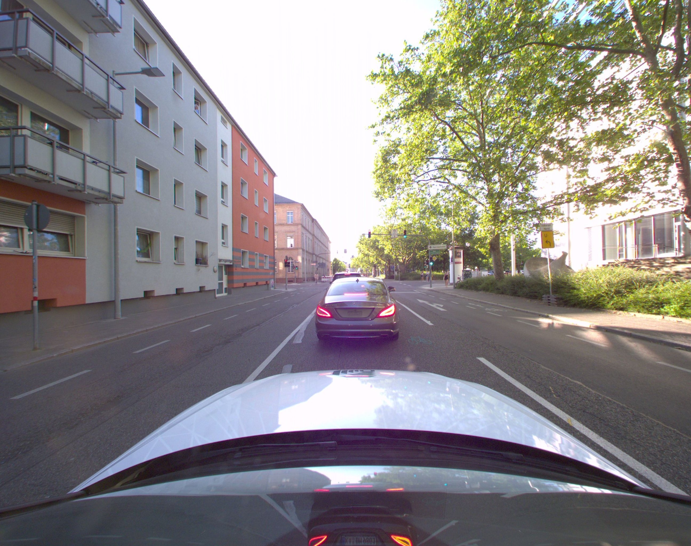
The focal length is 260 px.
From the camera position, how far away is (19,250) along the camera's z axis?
688 cm

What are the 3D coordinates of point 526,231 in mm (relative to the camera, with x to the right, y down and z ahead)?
(12223, -2724, 17901)

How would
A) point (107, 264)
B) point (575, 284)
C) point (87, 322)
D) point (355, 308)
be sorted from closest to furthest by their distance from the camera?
1. point (355, 308)
2. point (87, 322)
3. point (107, 264)
4. point (575, 284)

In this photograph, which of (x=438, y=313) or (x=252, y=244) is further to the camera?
(x=252, y=244)

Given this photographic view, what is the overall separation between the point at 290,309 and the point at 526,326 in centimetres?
895

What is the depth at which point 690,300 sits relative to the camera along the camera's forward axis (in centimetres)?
677

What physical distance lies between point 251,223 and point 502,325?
19840mm

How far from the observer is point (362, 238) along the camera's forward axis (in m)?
70.4

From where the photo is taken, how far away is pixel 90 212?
8.41 meters

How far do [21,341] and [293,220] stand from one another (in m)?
40.0

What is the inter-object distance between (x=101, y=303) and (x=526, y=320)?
14291mm

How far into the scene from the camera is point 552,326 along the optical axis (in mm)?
7296

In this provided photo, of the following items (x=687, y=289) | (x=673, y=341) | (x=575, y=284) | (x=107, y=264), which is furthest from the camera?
(x=575, y=284)

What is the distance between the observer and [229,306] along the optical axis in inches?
511

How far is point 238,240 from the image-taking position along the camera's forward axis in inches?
755

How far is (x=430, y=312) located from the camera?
9.87 m

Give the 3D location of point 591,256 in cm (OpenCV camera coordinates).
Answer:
(2219, -131, 2377)

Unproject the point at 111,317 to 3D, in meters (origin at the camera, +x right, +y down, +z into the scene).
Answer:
(-8.55, 1.64, 9.24)

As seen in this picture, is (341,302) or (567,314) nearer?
(341,302)

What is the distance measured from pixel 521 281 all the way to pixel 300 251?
35.9 m

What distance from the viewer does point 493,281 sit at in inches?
657

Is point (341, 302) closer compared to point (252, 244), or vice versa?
point (341, 302)

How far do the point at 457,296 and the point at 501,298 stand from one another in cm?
332
